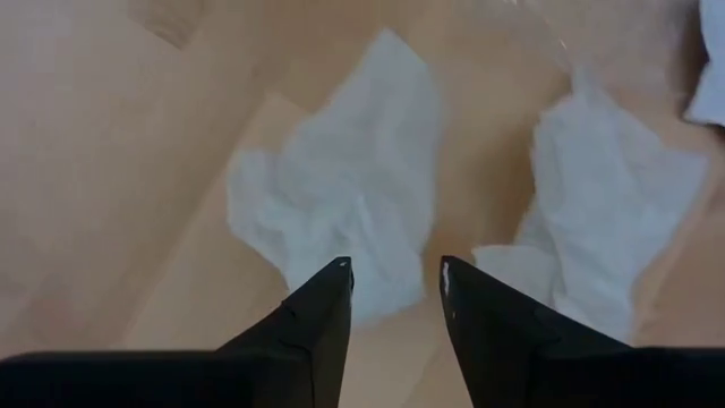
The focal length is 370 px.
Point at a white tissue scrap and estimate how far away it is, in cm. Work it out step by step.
Position in the image: (331, 200)
Edge pixels: (280, 268), (441, 131)
Size in the image = sqrt((441 - 280)**2 + (268 - 131)**2) = 211 px
Physical size ~ 9.5 cm
Distance from the camera = focal length * physical size / size in the image = 370 * 9.5 / 211 = 16.7 cm
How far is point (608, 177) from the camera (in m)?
0.17
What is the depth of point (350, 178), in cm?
16.2
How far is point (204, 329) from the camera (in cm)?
15.9
